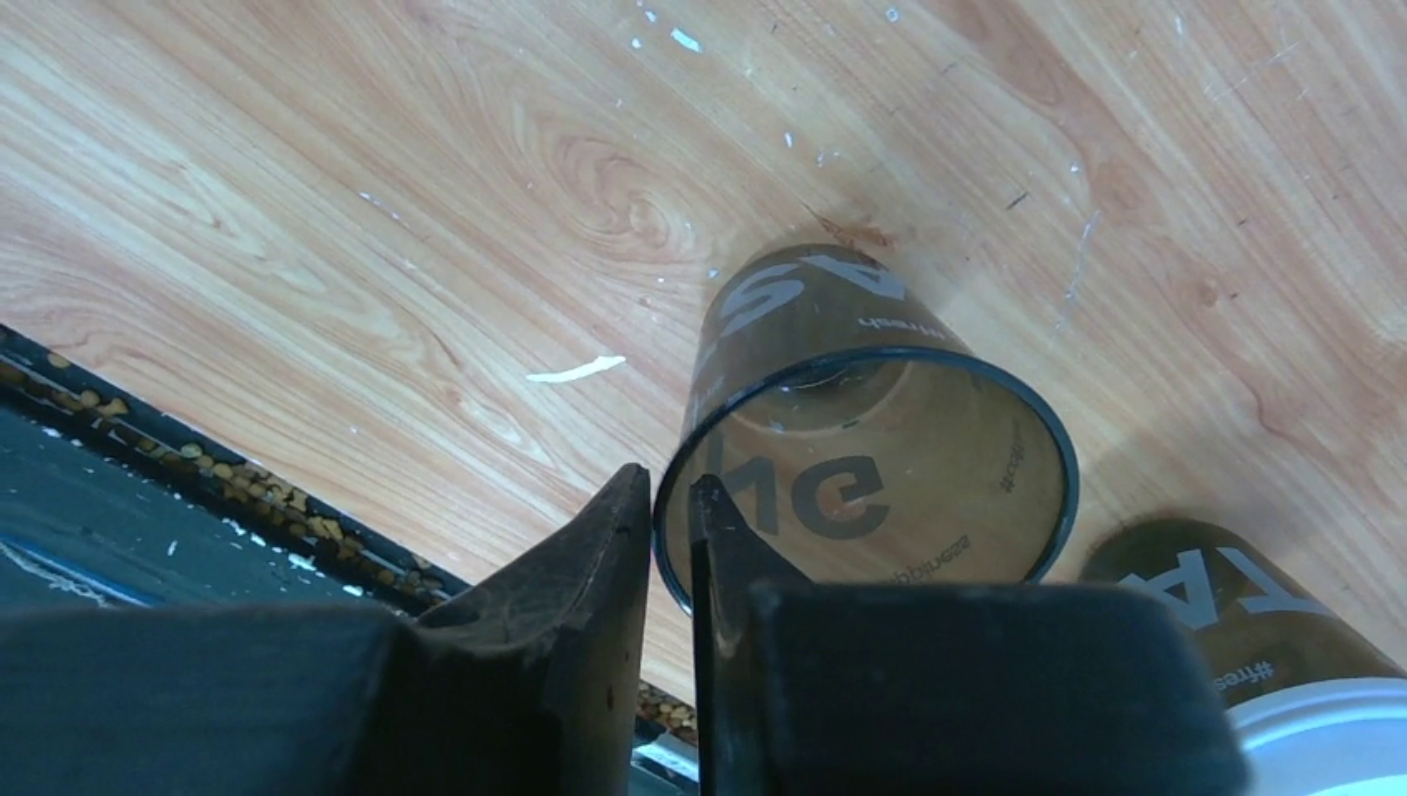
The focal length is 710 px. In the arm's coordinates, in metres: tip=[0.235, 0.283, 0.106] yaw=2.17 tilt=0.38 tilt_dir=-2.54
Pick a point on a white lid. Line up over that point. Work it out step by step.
White lid: at (1321, 730)
Spot straight below the gripper: (681, 316)
Offset right in the image ≈ 0.162 m
Offset up in the image ≈ -0.074 m
Image right, in the arm's axes = (cos(yaw), sin(yaw)) = (cos(2.17), sin(2.17)) = (-0.564, 0.826)
Image up, in the arm's axes = (-sin(yaw), cos(yaw)) = (-0.826, -0.564)
Move = offset right × image right + offset up × image up = 0.162 × (-0.564, 0.826) + (-0.074) × (-0.826, -0.564) = (-0.030, 0.176) m
Goal = tip + move = (0.235, 0.283) + (-0.030, 0.176) = (0.205, 0.459) m
Length of the move = √((-0.030)² + 0.176²) = 0.179 m
Lined up before the move (within 0.02 m)? 0.179 ≥ 0.02, so no
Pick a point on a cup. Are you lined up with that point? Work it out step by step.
Cup: at (886, 451)
Spot straight below the gripper: (681, 316)
Offset right in the image ≈ 0.063 m
Offset up in the image ≈ -0.033 m
Image right, in the arm's axes = (cos(yaw), sin(yaw)) = (cos(2.17), sin(2.17)) = (-0.564, 0.826)
Image up, in the arm's axes = (-sin(yaw), cos(yaw)) = (-0.826, -0.564)
Move = offset right × image right + offset up × image up = 0.063 × (-0.564, 0.826) + (-0.033) × (-0.826, -0.564) = (-0.008, 0.071) m
Goal = tip + move = (0.235, 0.283) + (-0.008, 0.071) = (0.227, 0.354) m
Length of the move = √((-0.008)² + 0.071²) = 0.071 m
Lined up (within 0.02 m)? 0.071 ≥ 0.02, so no
